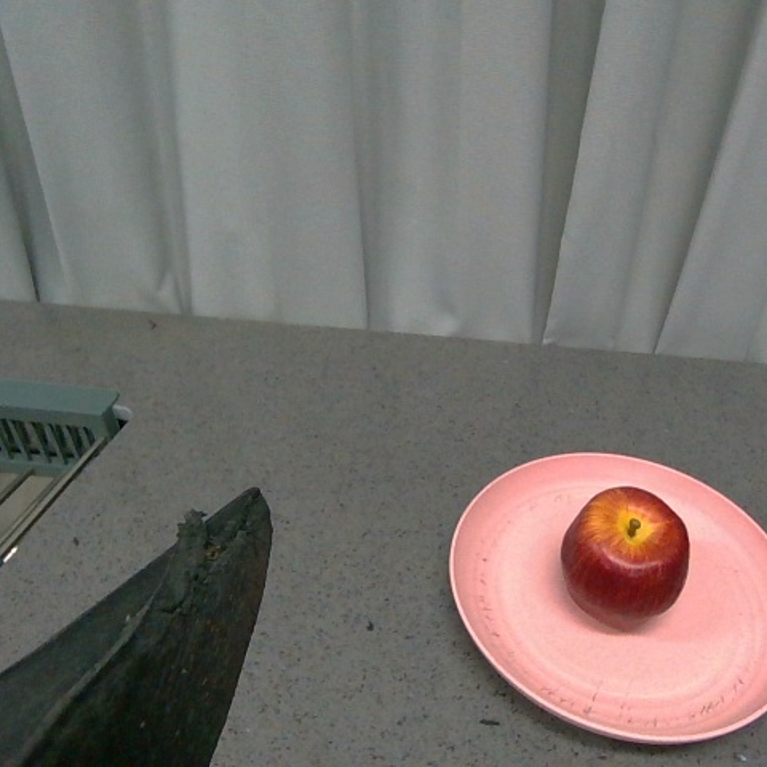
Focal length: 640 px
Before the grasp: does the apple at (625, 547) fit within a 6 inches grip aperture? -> Yes
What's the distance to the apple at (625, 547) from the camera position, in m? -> 0.377 meters
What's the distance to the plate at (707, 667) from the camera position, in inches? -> 15.3 inches
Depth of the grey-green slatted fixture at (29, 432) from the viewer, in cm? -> 61.0 centimeters
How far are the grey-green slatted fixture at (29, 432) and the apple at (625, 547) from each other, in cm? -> 57.0 centimeters
